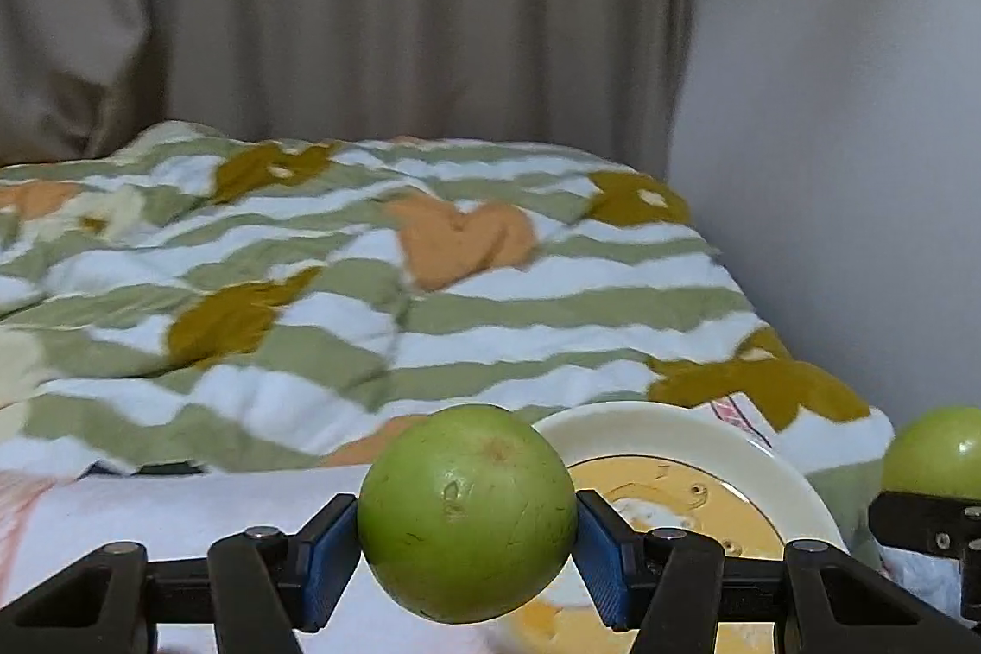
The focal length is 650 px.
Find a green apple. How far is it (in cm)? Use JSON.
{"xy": [466, 513], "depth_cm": 12.7}
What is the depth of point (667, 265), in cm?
89.9
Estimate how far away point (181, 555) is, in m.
0.311
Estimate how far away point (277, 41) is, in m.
1.204
